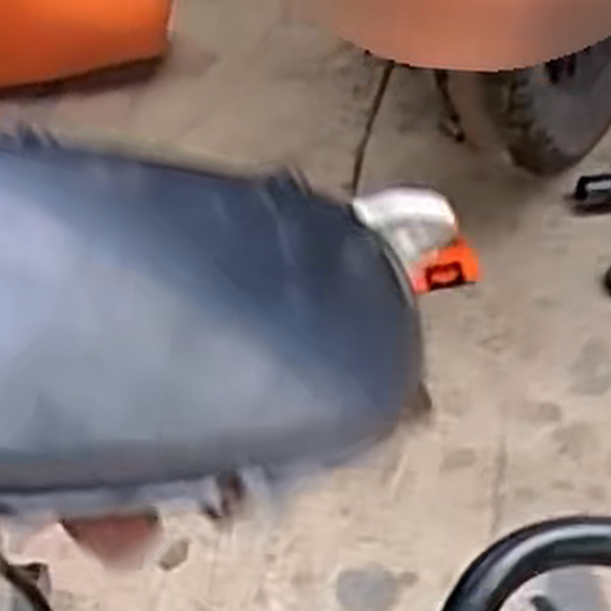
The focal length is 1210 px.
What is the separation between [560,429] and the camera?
2.366 feet

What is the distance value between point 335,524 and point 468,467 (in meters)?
0.09

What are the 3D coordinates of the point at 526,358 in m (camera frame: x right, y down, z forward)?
(0.139, 0.034, 0.757)

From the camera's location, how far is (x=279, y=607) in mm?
635

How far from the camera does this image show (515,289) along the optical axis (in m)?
0.80

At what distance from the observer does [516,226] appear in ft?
2.72

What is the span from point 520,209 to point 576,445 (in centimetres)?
19.1

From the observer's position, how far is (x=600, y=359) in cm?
76.5

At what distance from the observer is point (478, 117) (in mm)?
718

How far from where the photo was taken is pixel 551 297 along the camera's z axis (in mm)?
795

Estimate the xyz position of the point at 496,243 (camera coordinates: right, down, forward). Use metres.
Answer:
(0.129, -0.041, 0.816)

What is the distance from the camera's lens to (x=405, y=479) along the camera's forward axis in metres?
0.69

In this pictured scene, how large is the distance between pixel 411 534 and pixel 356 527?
0.101 ft

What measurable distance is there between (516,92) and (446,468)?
21.7cm

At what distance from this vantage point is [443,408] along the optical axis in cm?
71.0

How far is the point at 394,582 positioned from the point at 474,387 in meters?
0.14

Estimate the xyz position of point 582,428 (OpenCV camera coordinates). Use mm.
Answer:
(169, 75, 725)

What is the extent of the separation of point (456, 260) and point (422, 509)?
190 millimetres
